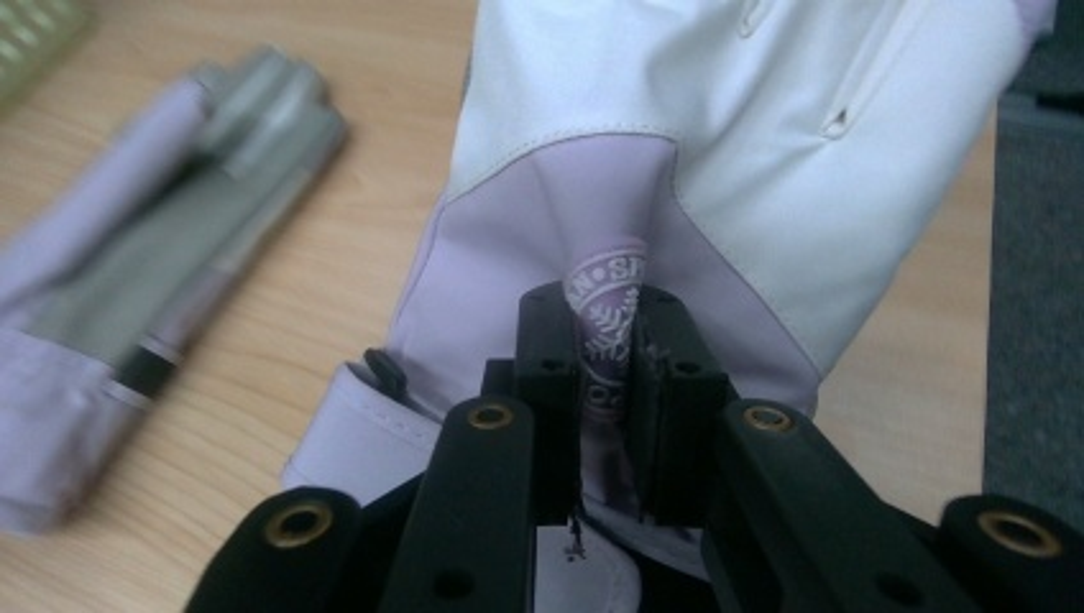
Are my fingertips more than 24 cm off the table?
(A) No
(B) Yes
(A)
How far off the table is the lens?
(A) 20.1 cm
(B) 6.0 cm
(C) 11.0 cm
(A)
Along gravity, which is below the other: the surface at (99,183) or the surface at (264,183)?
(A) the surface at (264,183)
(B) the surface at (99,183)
(A)
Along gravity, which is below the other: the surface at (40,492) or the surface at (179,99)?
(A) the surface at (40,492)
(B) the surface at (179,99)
(A)
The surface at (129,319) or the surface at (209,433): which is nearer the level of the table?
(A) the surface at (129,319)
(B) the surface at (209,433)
(B)
